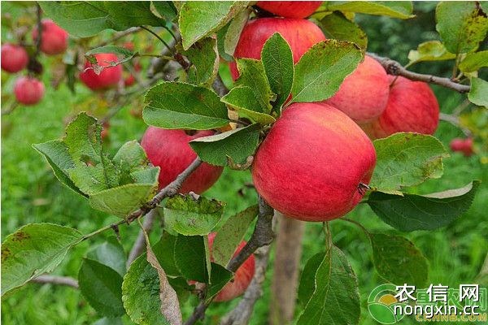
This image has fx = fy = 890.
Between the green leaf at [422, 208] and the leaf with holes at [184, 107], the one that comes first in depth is the leaf with holes.
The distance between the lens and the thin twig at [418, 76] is 67.3cm.
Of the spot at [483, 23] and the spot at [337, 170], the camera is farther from the spot at [483, 23].
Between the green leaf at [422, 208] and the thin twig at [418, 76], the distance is 10.1cm.
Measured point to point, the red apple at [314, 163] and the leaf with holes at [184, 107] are 8.9cm apart.
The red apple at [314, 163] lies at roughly 54.9cm from the camera.
